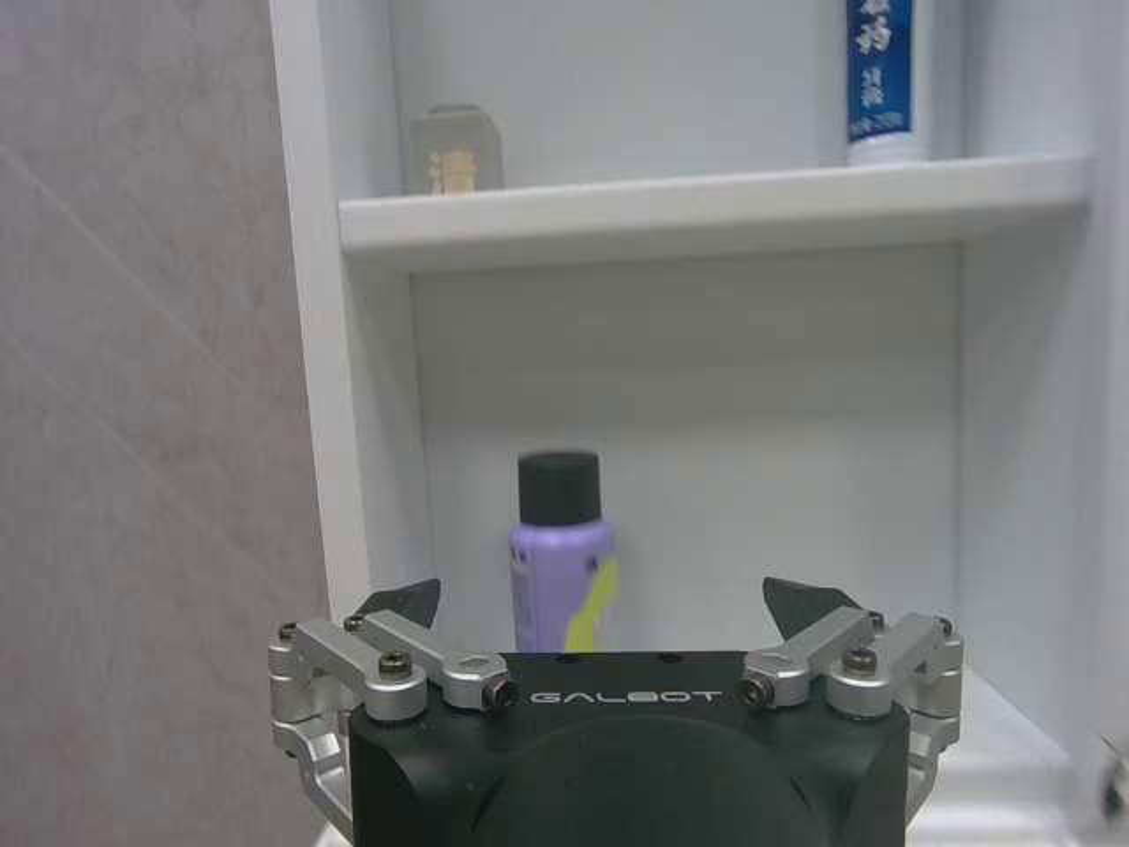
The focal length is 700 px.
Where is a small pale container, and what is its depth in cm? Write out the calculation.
Location: (456, 149)
Edge pixels: (411, 149), (500, 149)
Size in pixels = 500 − 411 = 89 px
Real size ≈ 3.6 cm
Depth = focal length × real size ÷ size in pixels = 700 × 3.6 ÷ 89 = 28.3 cm
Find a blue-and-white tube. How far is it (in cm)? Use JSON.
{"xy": [881, 80], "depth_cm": 28.7}
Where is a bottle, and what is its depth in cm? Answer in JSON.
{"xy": [561, 553], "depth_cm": 27.2}
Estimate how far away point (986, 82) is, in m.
0.291
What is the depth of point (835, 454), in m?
0.347
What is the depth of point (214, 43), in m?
0.339
